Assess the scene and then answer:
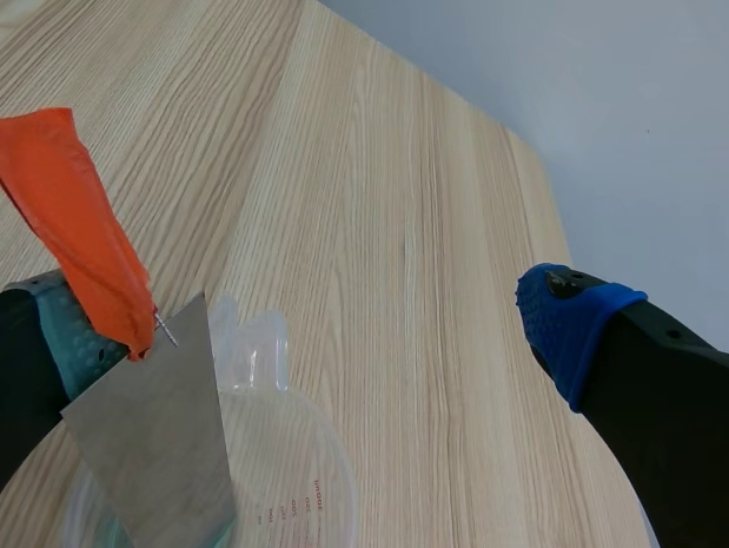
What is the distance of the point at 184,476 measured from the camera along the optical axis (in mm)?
145

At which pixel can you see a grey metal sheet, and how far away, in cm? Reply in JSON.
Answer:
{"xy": [157, 437], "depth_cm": 12.0}

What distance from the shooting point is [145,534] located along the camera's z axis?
5.63 inches

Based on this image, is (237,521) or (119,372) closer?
(119,372)

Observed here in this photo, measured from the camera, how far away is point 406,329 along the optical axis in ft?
1.155

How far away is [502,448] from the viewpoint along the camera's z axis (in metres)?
0.345

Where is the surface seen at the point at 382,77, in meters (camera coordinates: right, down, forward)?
(0.020, -0.227, 0.528)

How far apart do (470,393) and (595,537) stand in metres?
0.150

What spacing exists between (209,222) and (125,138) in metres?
0.076

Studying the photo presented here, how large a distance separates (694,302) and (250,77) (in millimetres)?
667

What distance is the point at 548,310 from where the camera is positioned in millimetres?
93

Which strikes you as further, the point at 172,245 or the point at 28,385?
the point at 172,245

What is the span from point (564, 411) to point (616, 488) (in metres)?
0.077

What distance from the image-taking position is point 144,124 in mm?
313

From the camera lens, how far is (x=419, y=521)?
27.9 centimetres

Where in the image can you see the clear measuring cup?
(303, 473)

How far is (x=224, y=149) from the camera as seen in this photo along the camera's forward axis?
0.341 meters

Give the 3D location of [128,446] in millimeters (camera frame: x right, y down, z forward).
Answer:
(-56, 41, 111)

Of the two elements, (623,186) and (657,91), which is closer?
(657,91)
